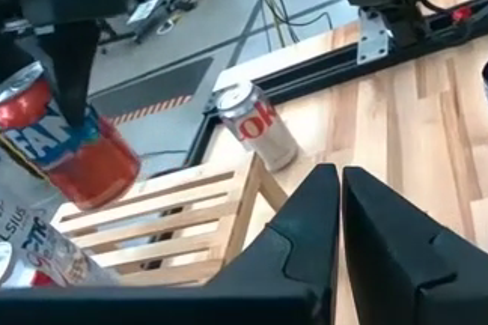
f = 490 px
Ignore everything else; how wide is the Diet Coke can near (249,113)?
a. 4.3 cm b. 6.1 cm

b.

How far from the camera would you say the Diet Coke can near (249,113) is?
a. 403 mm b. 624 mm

b.

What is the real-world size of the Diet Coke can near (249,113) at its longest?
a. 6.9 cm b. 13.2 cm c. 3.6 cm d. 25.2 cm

b.

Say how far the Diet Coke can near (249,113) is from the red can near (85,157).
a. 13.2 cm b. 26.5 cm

b.

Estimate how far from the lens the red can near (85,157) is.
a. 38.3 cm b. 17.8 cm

a.

